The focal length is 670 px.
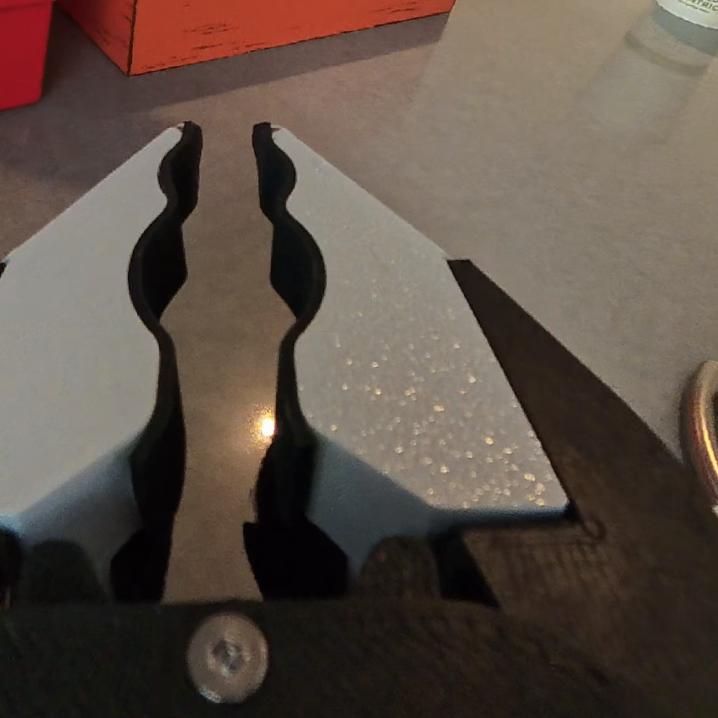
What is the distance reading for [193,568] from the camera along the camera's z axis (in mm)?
178

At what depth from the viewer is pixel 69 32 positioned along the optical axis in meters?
0.292

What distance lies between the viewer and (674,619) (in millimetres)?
69

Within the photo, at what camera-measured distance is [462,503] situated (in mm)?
73
